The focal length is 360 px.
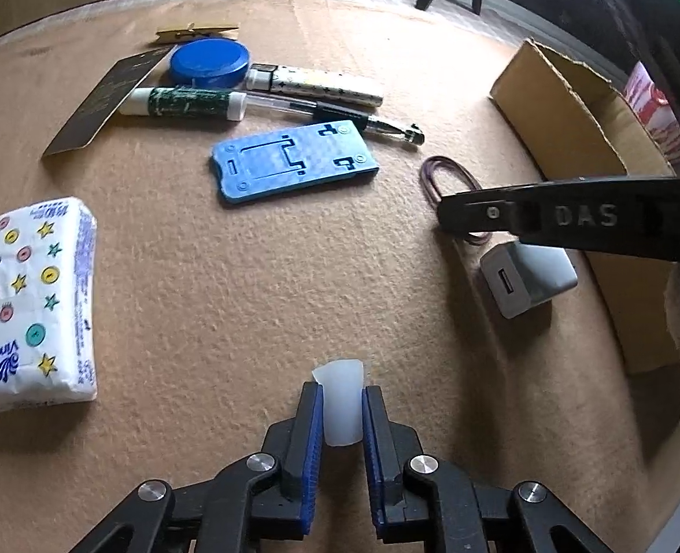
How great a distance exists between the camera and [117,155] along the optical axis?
148mm

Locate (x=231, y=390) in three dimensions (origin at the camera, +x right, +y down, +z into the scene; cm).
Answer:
(-4.0, 4.1, 12.2)

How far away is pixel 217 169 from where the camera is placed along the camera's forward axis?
0.518 feet

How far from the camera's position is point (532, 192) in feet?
0.39

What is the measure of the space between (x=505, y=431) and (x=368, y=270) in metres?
0.10

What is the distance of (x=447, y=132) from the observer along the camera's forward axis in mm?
218

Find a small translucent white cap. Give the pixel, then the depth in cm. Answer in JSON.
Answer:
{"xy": [340, 403], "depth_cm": 12.2}

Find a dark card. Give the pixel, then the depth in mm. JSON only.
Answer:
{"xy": [108, 102], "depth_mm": 145}

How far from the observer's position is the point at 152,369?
116 millimetres

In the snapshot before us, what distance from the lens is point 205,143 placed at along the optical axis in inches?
6.46

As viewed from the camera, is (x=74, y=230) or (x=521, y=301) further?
(x=521, y=301)

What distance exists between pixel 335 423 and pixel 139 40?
28.2 centimetres

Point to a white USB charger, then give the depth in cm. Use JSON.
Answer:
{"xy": [524, 276], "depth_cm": 15.2}

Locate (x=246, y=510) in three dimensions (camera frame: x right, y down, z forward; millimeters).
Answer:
(-20, 48, 60)

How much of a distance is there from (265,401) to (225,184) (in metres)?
0.10

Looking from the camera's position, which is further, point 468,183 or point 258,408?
point 468,183

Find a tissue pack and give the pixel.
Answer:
(32, 306)

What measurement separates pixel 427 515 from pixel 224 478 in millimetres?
47

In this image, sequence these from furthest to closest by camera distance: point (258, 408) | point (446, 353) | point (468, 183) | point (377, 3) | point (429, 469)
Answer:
1. point (377, 3)
2. point (468, 183)
3. point (446, 353)
4. point (258, 408)
5. point (429, 469)

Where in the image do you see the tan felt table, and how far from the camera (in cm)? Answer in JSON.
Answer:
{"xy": [200, 311], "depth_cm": 13.1}

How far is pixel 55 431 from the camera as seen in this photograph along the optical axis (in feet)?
0.31

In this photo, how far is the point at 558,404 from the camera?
0.510 ft
